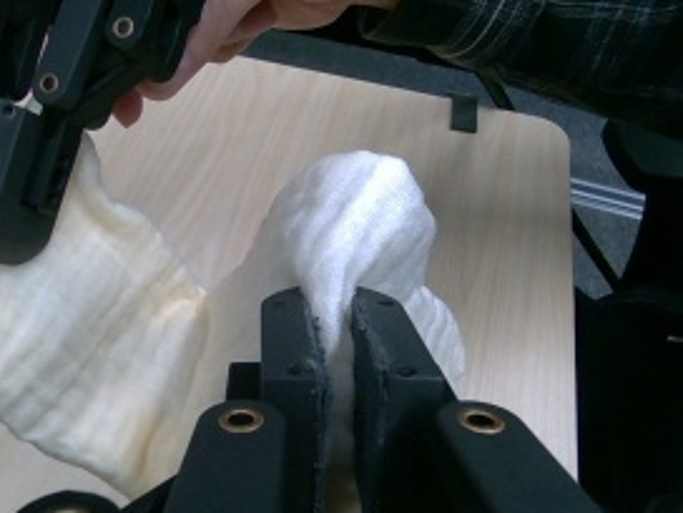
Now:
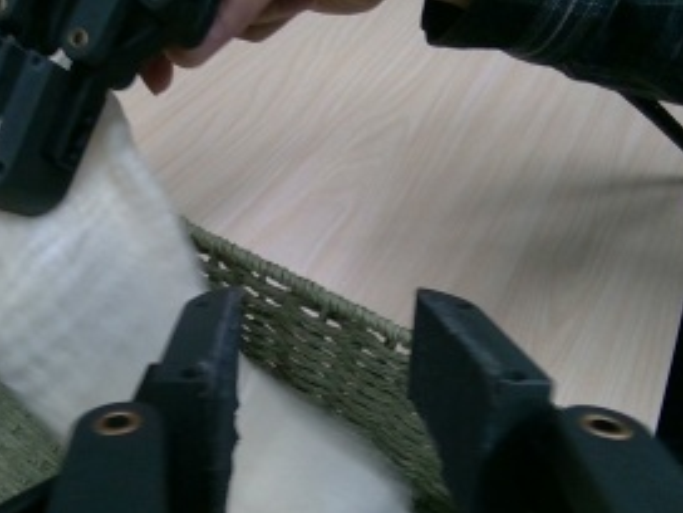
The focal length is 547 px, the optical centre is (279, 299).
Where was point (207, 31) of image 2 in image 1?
moved
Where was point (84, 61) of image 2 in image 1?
moved
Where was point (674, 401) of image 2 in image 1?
out of view
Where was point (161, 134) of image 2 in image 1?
out of view
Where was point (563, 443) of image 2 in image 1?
on the gripper
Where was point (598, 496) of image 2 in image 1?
on the gripper
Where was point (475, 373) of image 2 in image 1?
on the gripper
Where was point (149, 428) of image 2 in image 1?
on the gripper
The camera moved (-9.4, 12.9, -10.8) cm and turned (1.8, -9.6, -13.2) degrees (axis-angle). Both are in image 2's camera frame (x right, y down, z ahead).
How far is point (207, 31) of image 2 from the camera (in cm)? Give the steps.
Same point in image 1: it moved, so can't triangulate
Estimated depth: about 15.9 cm
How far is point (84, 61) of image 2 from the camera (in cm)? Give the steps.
Same point in image 1: it moved, so can't triangulate
Estimated depth: about 13.9 cm
